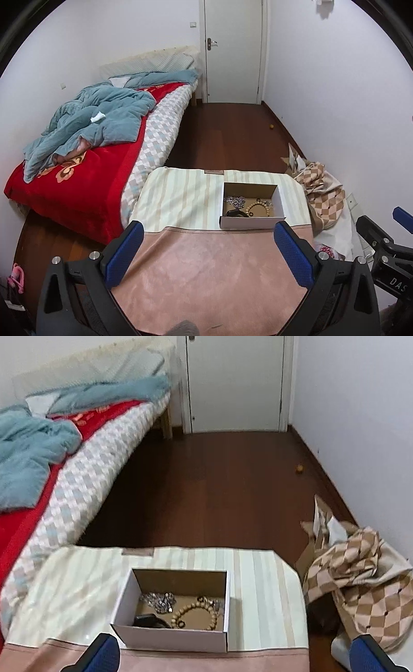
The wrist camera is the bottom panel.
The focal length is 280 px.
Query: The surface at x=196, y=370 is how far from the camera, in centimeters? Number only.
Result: 216.6
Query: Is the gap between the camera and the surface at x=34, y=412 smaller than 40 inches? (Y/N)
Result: N
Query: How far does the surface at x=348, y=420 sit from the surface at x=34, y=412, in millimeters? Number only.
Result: 2208
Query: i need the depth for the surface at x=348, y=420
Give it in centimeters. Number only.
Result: 125.4
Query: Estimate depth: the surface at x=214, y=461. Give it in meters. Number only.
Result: 1.978
